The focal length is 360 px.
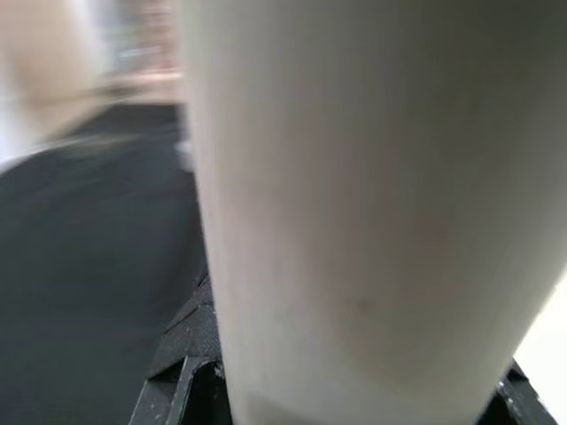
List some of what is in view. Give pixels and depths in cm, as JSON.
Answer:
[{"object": "leg", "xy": [372, 203], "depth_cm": 4.4}]

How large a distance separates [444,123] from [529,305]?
0.107ft

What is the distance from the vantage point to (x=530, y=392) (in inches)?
2.46

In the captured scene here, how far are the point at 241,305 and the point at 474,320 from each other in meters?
0.035

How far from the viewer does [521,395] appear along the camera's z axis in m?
0.062

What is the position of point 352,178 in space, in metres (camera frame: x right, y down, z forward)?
(0.008, -0.003, 0.043)

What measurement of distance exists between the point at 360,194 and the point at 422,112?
12 mm

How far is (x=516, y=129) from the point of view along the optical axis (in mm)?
41

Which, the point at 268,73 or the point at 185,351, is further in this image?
the point at 185,351

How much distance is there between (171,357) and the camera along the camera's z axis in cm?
6.4

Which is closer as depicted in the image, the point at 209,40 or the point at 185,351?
the point at 209,40

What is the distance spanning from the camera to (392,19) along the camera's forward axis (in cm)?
3.6

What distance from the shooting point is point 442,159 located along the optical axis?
0.042 metres

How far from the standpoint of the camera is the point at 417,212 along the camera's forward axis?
0.143ft

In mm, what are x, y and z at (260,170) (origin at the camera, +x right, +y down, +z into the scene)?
(-3, -5, 46)

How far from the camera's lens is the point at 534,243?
4.6cm

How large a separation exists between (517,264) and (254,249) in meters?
0.035
